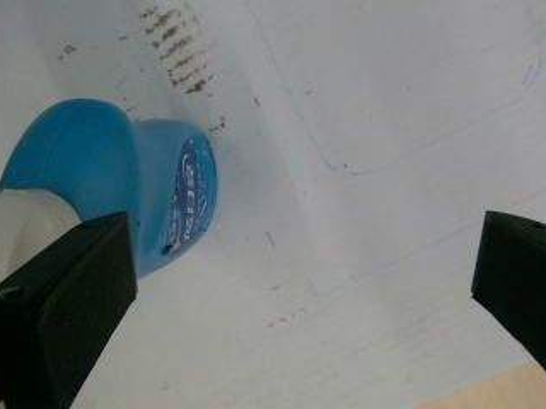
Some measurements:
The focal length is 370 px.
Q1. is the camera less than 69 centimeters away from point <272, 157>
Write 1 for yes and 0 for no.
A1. 1

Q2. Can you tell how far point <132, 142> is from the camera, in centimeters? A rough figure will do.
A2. 14

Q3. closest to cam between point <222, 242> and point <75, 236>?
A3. point <75, 236>

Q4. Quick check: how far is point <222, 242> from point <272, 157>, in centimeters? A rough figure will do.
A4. 8

